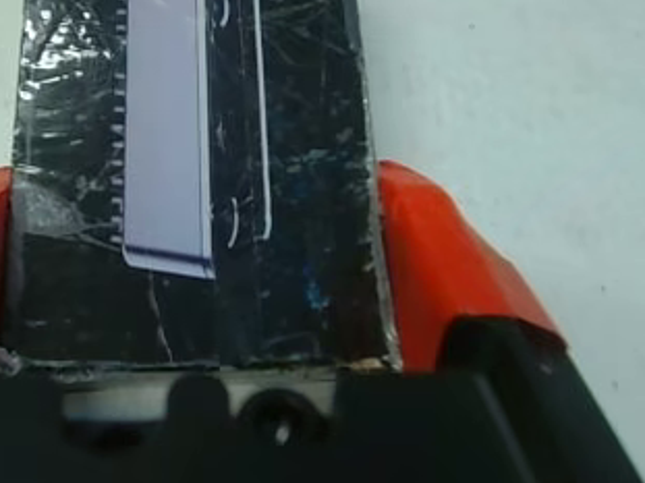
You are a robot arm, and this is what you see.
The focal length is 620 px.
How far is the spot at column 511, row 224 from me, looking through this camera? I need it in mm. About 153 mm.
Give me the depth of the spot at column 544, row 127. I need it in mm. About 171 mm.
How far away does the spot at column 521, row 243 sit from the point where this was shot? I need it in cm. About 15.1 cm.
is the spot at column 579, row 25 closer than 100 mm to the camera Nope.
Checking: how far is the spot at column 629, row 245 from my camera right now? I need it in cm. About 16.0 cm.
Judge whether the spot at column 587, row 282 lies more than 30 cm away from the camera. Nope.
